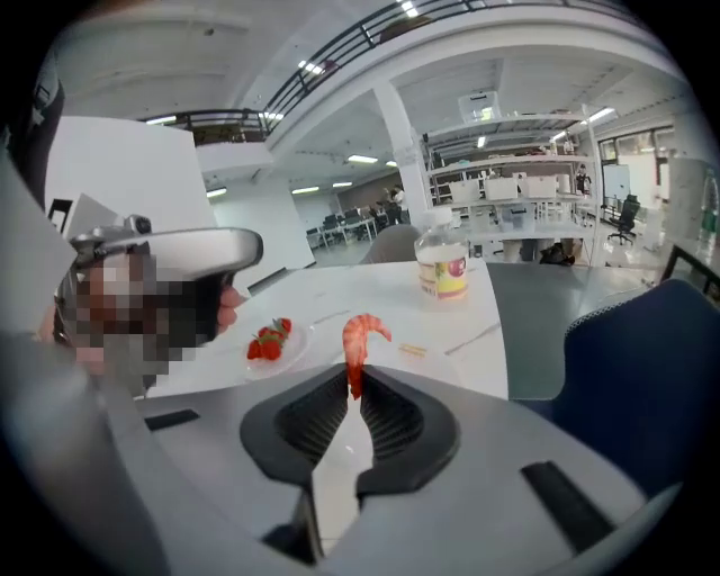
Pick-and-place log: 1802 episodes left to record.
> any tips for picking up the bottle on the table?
Grip it gently around the labelled body and keep it upright, since the clear sides could dent if squeezed too hard.
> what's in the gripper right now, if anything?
It's holding an orange-pink shrimp between its black ribbed jaws.
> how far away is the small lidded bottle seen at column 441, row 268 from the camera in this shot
0.21 meters
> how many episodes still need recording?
1802 episodes
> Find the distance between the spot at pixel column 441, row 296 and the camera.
0.23 meters
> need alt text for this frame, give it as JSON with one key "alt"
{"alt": "Fisheye wrist view of a gripper over a white table in an open office, with a plate of red fruit and a clear bottle nearby"}
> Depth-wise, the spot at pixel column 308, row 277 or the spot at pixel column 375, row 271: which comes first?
The spot at pixel column 375, row 271
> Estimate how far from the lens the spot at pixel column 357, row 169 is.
5.13 meters
